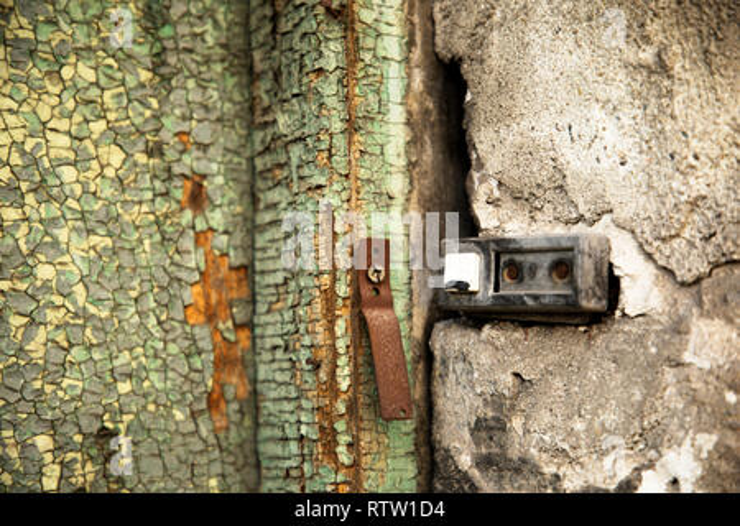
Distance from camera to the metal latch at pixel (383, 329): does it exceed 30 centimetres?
Yes
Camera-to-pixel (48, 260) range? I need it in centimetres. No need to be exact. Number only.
46
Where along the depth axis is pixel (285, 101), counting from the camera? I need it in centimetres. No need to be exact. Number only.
48
